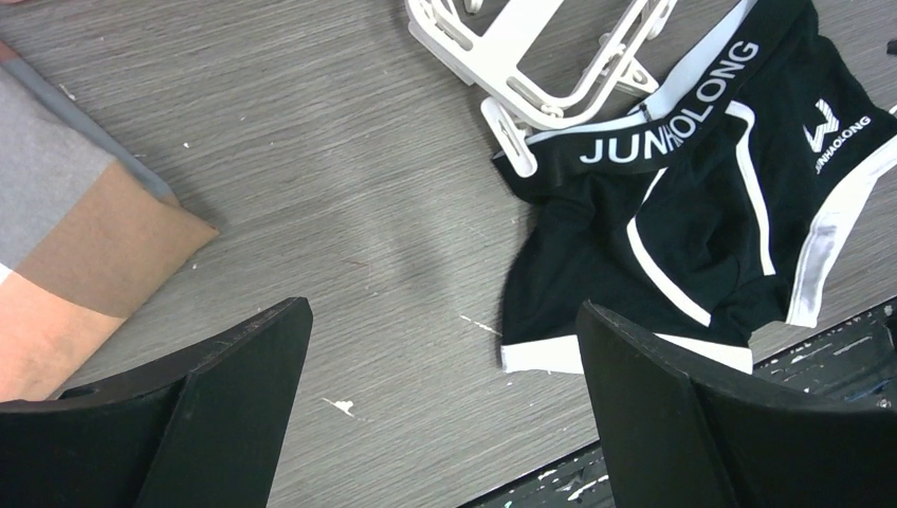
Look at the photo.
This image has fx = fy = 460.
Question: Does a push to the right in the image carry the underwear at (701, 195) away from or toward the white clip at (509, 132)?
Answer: away from

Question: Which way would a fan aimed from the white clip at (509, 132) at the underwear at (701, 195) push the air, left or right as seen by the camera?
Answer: right

